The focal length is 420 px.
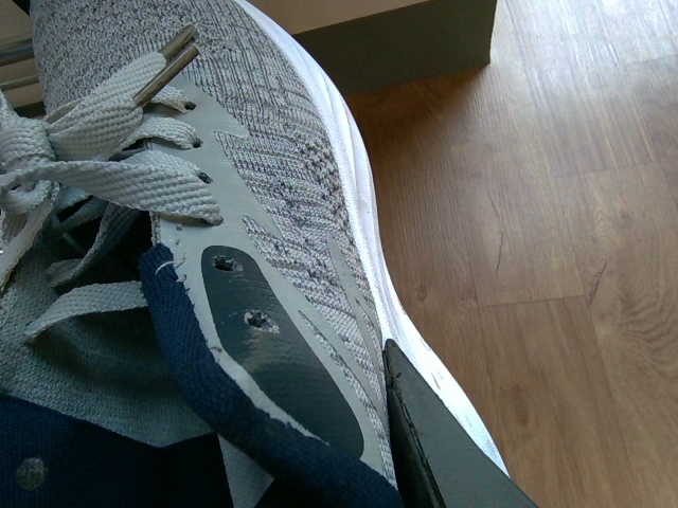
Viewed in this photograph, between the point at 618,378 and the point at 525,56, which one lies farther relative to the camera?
the point at 525,56

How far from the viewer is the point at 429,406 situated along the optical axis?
7.4cm

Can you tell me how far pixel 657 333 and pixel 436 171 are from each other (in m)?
0.305

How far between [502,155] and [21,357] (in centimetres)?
55.0

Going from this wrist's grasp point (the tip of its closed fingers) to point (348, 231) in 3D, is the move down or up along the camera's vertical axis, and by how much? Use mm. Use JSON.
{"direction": "up", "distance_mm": 29}

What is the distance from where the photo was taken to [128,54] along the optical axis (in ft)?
0.403

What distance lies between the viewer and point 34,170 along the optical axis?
7.8 cm

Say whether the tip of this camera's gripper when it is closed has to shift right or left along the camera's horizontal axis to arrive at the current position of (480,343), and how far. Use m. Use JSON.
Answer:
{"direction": "right", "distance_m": 0.153}

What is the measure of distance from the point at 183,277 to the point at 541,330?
483mm

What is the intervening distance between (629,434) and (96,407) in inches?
19.65

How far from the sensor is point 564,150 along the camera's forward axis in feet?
1.720

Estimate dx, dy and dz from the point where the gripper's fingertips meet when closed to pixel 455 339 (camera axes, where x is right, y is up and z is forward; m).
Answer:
(0.126, -0.070, 0.386)

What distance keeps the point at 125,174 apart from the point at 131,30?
0.256 ft

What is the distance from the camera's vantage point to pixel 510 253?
502 millimetres

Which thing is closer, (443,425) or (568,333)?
(443,425)

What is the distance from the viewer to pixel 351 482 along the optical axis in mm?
58

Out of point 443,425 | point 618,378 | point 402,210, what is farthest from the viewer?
point 402,210

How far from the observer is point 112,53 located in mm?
124

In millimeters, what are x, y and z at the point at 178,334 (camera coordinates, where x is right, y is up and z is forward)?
(-23, -11, 61)

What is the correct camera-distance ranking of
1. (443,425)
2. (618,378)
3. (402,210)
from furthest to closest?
(402,210) > (618,378) > (443,425)

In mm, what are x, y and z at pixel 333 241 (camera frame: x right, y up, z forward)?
(-1, 4, 94)

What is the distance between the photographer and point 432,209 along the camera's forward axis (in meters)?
0.539

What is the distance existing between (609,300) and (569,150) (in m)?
0.191

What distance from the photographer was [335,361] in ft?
0.233

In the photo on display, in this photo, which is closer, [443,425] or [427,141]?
[443,425]

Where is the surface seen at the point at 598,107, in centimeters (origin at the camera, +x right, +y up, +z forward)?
(33.0, 19.3, 53.2)

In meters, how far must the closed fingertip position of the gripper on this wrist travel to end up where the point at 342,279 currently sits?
0.024
